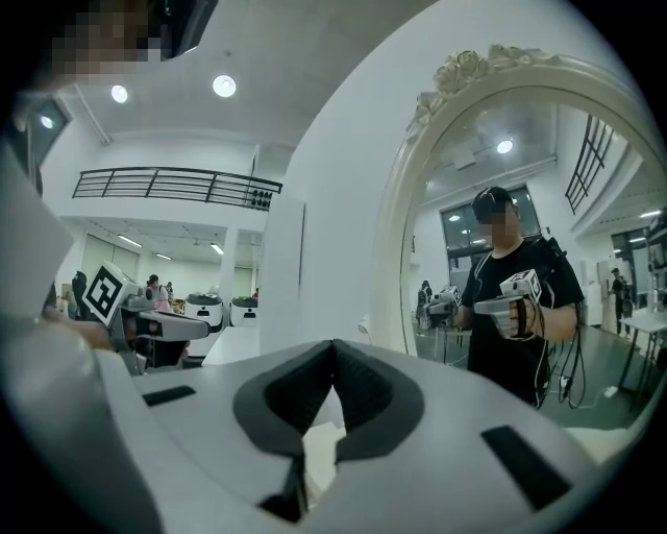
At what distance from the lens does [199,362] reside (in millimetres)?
1454

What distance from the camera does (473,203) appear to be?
18.0 centimetres

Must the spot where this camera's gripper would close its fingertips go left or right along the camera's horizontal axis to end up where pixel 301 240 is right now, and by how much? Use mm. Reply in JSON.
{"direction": "left", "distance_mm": 212}

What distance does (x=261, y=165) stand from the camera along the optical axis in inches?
143.14

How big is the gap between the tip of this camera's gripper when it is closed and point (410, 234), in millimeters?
242

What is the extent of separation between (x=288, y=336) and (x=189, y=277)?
18.100 ft

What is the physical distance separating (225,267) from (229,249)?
33.5 cm

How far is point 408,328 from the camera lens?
0.246m

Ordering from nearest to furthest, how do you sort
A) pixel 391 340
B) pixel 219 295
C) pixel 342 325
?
pixel 391 340, pixel 342 325, pixel 219 295

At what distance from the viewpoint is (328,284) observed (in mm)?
627

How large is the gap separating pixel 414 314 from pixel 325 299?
430mm

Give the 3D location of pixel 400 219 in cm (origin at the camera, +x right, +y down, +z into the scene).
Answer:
(12.2, -7.9, 26.2)

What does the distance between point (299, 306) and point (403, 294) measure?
829mm

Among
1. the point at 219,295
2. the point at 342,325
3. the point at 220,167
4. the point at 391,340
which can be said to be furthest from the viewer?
the point at 220,167

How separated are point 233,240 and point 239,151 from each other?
2.495 m

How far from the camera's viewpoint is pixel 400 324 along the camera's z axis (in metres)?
0.246

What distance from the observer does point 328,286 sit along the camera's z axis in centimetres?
62.5

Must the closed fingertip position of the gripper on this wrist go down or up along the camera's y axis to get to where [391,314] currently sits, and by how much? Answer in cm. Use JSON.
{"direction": "down", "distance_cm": 3.5}

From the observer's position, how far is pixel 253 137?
3134mm

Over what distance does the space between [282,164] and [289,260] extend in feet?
13.658

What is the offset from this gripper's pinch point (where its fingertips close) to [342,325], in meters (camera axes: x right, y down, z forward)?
(0.040, 0.158, 0.400)

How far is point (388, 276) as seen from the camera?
10.52 inches

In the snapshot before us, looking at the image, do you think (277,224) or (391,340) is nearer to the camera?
(391,340)

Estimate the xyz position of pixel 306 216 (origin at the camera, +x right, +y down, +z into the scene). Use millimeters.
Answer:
(-177, -326, 1050)

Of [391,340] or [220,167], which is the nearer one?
[391,340]

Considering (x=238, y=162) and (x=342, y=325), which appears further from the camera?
(x=238, y=162)

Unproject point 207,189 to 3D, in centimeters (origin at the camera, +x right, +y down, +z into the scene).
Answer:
(-266.2, -158.7, 264.0)
